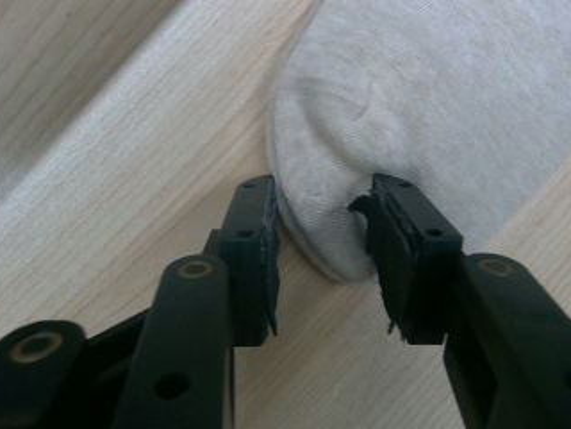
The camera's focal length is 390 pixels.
[INFO] nearer of the spot at pixel (x=438, y=302) and the spot at pixel (x=473, y=251): the spot at pixel (x=438, y=302)
[INFO] depth to the spot at pixel (x=289, y=133): 4.2 inches
[INFO] the spot at pixel (x=438, y=302) → the spot at pixel (x=473, y=251) length: 1.8 inches
